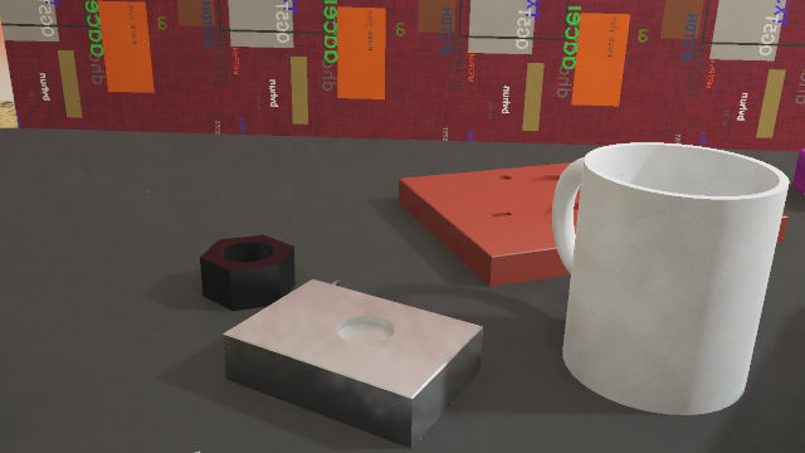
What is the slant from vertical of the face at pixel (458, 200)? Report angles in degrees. 90 deg
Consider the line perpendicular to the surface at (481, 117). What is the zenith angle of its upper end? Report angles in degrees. 90 deg
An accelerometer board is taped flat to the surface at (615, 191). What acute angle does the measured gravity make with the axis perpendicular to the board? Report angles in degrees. 90 deg
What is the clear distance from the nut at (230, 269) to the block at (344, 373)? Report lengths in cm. 2.2 cm
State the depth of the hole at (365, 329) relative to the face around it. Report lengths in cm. 0.3 cm
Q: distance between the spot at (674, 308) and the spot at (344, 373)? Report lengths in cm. 11.7 cm
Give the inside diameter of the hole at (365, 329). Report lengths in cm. 2.2 cm
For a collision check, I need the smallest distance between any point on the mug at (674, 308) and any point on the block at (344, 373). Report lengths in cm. 3.6 cm
